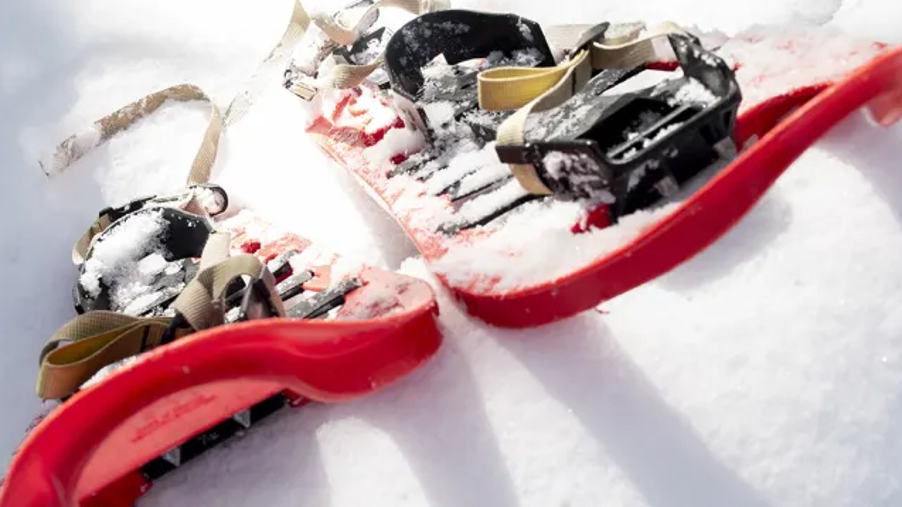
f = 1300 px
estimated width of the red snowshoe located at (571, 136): 22.5 centimetres
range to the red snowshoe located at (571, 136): 98.1 centimetres
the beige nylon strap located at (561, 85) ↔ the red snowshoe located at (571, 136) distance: 10.8 centimetres
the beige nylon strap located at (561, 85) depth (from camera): 107.6 centimetres
